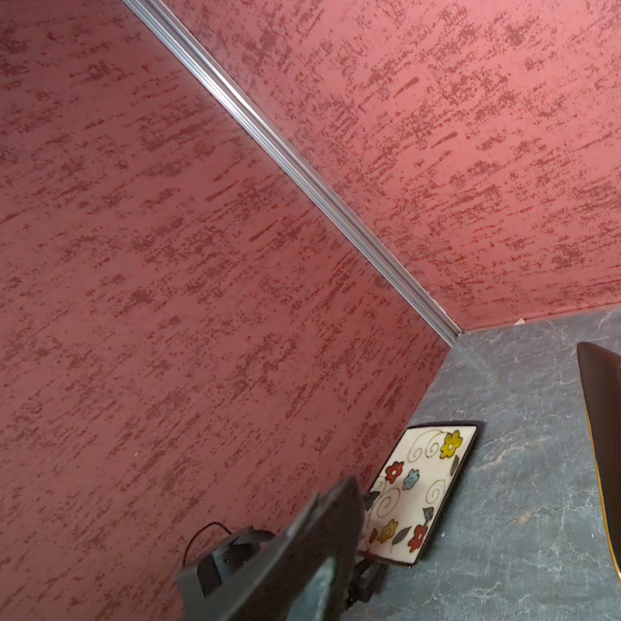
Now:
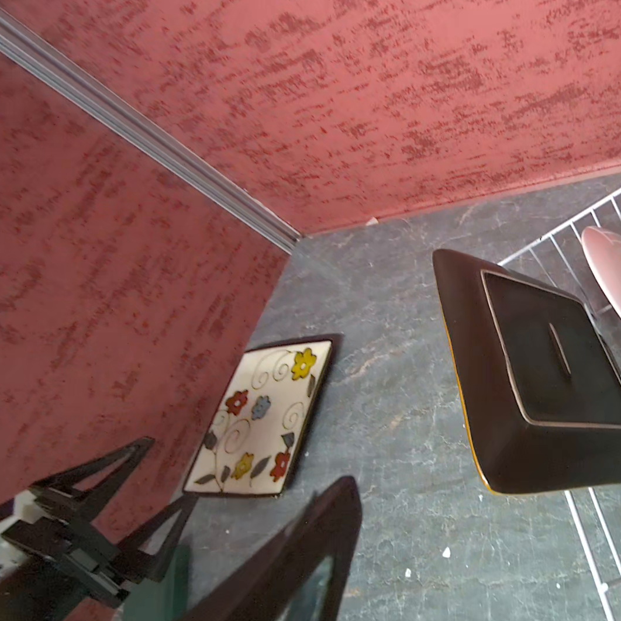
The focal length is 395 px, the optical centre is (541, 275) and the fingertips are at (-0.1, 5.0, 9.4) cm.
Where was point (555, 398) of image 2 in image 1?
out of view
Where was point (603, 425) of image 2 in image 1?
out of view
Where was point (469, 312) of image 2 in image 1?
[609, 404]
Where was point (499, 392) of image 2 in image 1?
out of view
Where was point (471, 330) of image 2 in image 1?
[610, 421]
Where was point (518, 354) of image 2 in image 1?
out of view
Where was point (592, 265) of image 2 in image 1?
out of view
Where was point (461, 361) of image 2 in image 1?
[600, 452]
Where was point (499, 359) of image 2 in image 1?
out of view
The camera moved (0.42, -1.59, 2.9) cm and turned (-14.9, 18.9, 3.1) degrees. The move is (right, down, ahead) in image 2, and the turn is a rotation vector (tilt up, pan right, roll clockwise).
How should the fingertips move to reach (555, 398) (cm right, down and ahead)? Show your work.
Match in image 1: out of view, so can't triangulate
Estimated depth: about 29.2 cm
Right of the camera: about 1.0 cm
Down from the camera: about 8.5 cm
Offset = (right, down, depth) - fingertips = (1.0, 8.5, 29.2) - (-0.1, 5.0, 9.4) = (1.1, 3.5, 19.8) cm
Would the fingertips close on that exact spot? no
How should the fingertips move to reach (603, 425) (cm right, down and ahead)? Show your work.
Match in image 1: out of view, so can't triangulate
Estimated depth: about 30.9 cm
Right of the camera: about 4.9 cm
Down from the camera: about 11.0 cm
Offset = (right, down, depth) - fingertips = (4.9, 11.0, 30.9) - (-0.1, 5.0, 9.4) = (5.0, 6.0, 21.5) cm
Would the fingertips close on that exact spot? no
